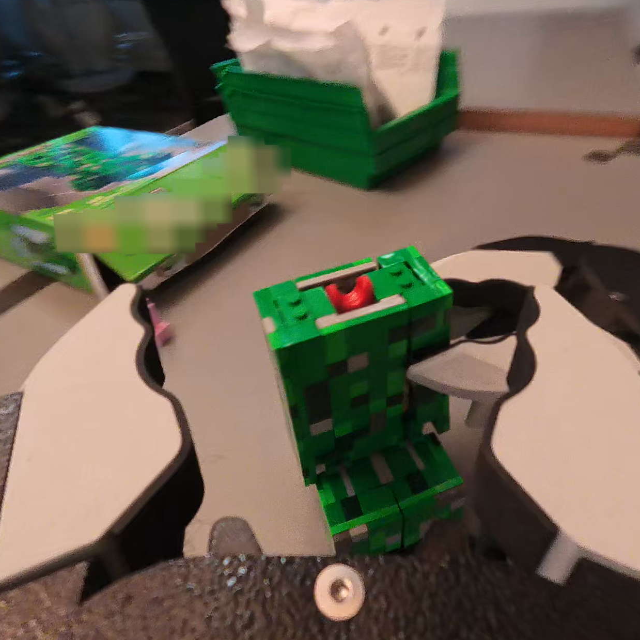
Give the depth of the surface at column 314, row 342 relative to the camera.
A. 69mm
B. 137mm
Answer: B.
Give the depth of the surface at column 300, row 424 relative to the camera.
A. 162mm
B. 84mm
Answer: A.
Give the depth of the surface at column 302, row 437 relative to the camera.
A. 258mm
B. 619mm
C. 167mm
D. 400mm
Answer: C.
